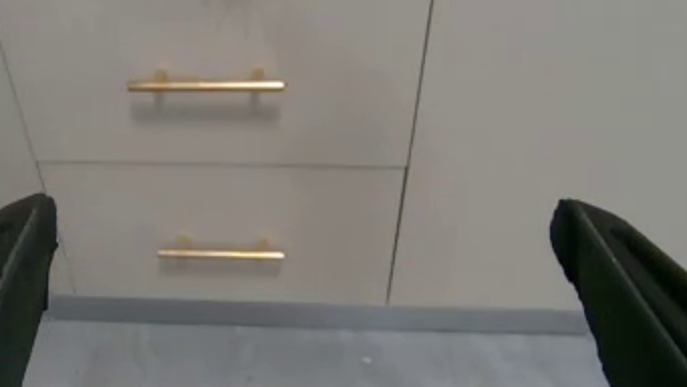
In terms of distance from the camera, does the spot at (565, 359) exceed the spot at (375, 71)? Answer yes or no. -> Yes.
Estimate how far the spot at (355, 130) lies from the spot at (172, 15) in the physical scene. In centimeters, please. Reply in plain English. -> The actual distance between the spot at (172, 15) and the spot at (355, 130) is close to 23 cm.
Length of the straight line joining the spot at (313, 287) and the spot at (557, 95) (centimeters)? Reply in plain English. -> The distance separating the spot at (313, 287) and the spot at (557, 95) is roughly 40 cm.
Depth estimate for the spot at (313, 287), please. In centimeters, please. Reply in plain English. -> The camera is separated from the spot at (313, 287) by 91 cm.
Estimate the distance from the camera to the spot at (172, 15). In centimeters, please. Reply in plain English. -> The estimated depth of the spot at (172, 15) from the camera is 63 cm.
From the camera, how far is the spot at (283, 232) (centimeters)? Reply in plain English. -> The spot at (283, 232) appears at a camera distance of 83 cm.
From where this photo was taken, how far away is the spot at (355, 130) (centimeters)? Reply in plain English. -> The z-distance from the camera to the spot at (355, 130) is 74 cm.
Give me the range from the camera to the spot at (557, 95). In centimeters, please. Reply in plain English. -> The distance between the lens and the spot at (557, 95) is 73 cm.
